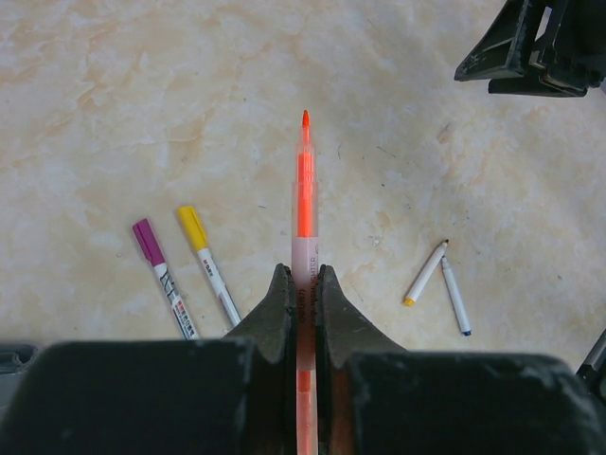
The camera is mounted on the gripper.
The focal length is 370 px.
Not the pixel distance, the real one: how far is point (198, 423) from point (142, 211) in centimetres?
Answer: 31.7
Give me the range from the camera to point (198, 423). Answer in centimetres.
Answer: 3.0
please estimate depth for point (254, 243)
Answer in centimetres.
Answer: 33.9
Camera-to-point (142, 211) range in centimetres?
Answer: 31.6
